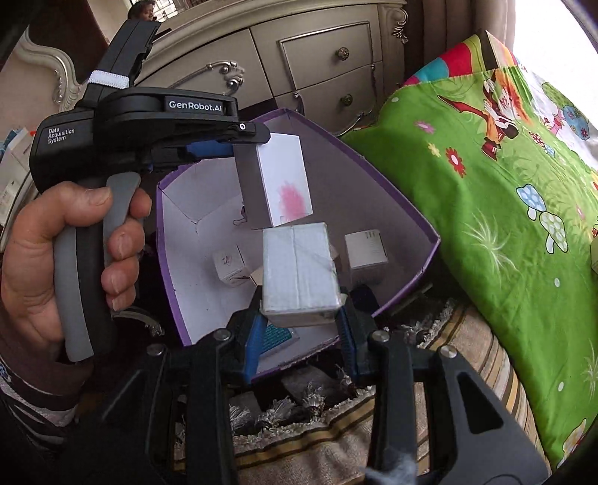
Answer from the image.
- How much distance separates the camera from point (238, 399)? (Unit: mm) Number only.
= 200
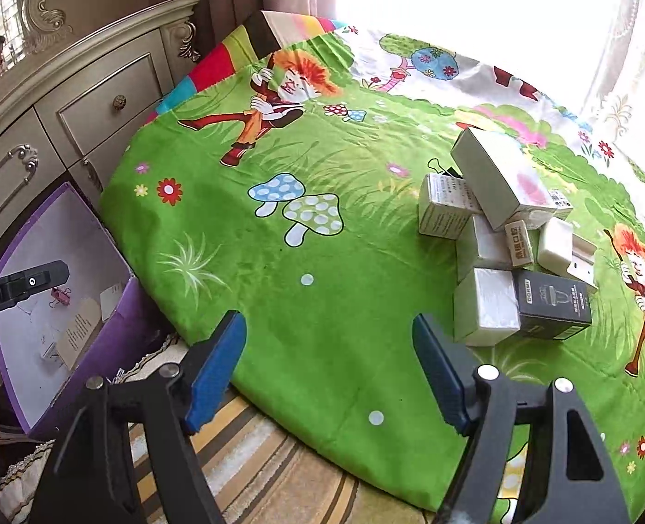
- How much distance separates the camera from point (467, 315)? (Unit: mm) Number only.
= 173
